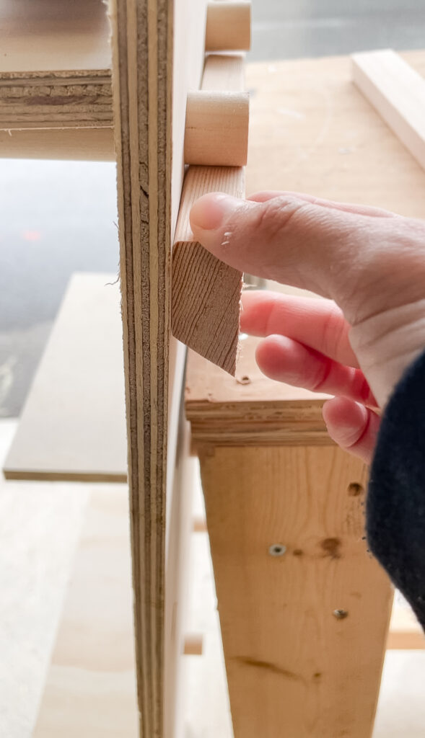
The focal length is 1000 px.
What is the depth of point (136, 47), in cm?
28.4
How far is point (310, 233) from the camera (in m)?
0.35
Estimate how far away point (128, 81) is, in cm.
28.9
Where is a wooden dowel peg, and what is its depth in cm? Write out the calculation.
Position in the image: (216, 128)
Endpoints: (214, 165), (218, 91)
Size in pixels = √((218 − 214)² + (165 − 91)²) = 74 px
Physical size ≈ 2.7 cm
Distance = focal length × physical size / size in pixels = 1000 × 2.7 / 74 = 36.5 cm
